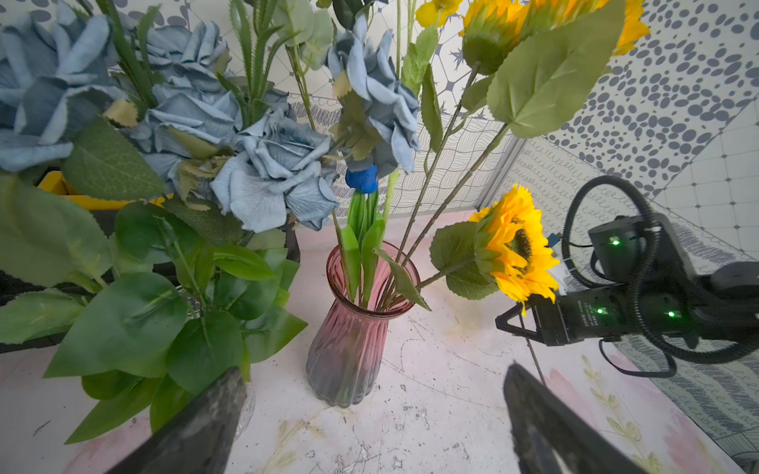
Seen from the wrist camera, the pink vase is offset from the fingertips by 3.6 centimeters to the left.
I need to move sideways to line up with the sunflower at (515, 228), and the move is 9.4 centimeters to the right.
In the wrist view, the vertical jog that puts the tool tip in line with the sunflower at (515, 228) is 0.9 centimeters up.
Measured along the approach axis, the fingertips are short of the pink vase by 15.2 centimeters.
